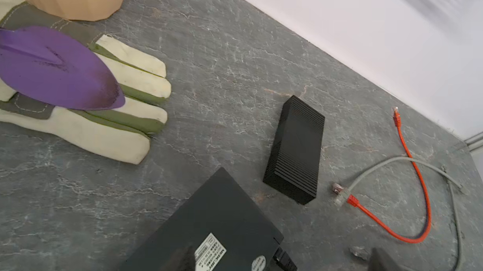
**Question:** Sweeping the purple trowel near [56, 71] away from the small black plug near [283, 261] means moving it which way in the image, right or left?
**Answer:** left

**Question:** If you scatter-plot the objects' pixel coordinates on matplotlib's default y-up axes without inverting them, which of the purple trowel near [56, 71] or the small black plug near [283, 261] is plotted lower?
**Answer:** the purple trowel

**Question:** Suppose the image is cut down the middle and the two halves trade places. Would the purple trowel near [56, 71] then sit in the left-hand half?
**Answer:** no

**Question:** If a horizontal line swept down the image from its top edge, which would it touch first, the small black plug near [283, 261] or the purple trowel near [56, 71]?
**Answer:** the purple trowel

